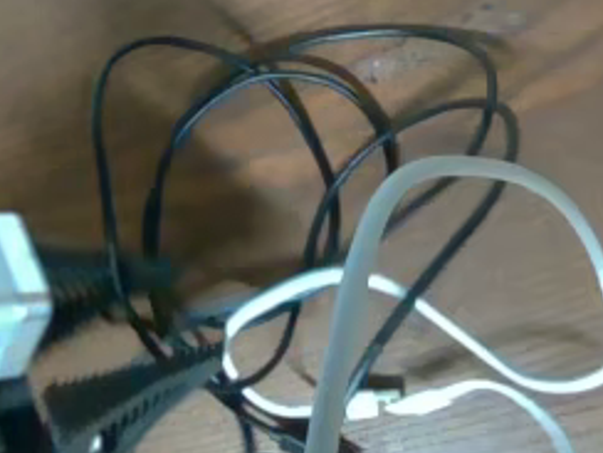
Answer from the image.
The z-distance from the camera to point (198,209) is 43 cm.
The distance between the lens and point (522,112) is 38 cm.
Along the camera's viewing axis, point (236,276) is 42 cm out.
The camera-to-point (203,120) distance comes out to 43 cm.
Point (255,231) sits 42 cm from the camera.
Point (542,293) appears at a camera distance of 37 cm.
